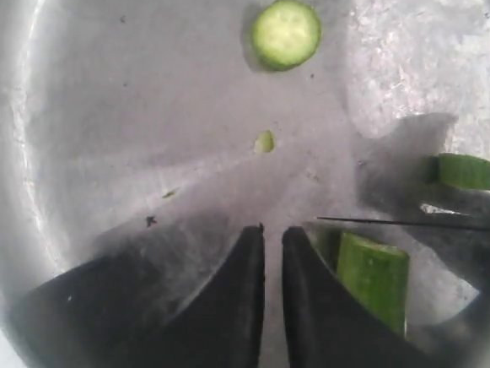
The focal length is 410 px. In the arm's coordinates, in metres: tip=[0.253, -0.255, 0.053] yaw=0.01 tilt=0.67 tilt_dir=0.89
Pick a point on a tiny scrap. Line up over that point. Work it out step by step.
Tiny scrap: pixel (263, 140)
Going straight down, the gripper lands at: (242, 249)
Offset right in the image ≈ 0.008 m
Offset up in the image ≈ 0.038 m
Image right, in the arm's axes = (cos(yaw), sin(yaw)) = (cos(0.01), sin(0.01)) = (1.000, 0.010)
Image up, in the arm's axes = (-sin(yaw), cos(yaw)) = (-0.010, 1.000)
Move = offset right × image right + offset up × image up = 0.008 × (1.000, 0.010) + 0.038 × (-0.010, 1.000) = (0.008, 0.038) m
Goal = tip + move = (0.253, -0.255) + (0.008, 0.038) = (0.261, -0.217) m
Distance to move = √(0.008² + 0.038²) = 0.039 m
Already lined up (within 0.02 m)? 0.039 ≥ 0.02, so no
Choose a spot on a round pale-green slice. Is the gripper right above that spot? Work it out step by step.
Round pale-green slice: pixel (286, 34)
Going straight down, the gripper lands at: (242, 249)
Offset right in the image ≈ 0.008 m
Offset up in the image ≈ 0.071 m
Image right, in the arm's axes = (cos(yaw), sin(yaw)) = (cos(0.01), sin(0.01)) = (1.000, 0.010)
Image up, in the arm's axes = (-sin(yaw), cos(yaw)) = (-0.010, 1.000)
Move = offset right × image right + offset up × image up = 0.008 × (1.000, 0.010) + 0.071 × (-0.010, 1.000) = (0.007, 0.071) m
Goal = tip + move = (0.253, -0.255) + (0.007, 0.071) = (0.260, -0.184) m
Distance to move = √(0.007² + 0.071²) = 0.071 m
Lined up (within 0.02 m)? 0.071 ≥ 0.02, so no
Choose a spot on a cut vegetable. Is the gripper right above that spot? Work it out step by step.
Cut vegetable: pixel (373, 276)
Going straight down, the gripper lands at: (242, 249)
Offset right in the image ≈ 0.037 m
Offset up in the image ≈ -0.008 m
Image right, in the arm's axes = (cos(yaw), sin(yaw)) = (cos(0.01), sin(0.01)) = (1.000, 0.010)
Image up, in the arm's axes = (-sin(yaw), cos(yaw)) = (-0.010, 1.000)
Move = offset right × image right + offset up × image up = 0.037 × (1.000, 0.010) + (-0.008) × (-0.010, 1.000) = (0.037, -0.008) m
Goal = tip + move = (0.253, -0.255) + (0.037, -0.008) = (0.290, -0.263) m
Distance to move = √(0.037² + (-0.008)²) = 0.038 m
Lined up (within 0.02 m)? 0.038 ≥ 0.02, so no
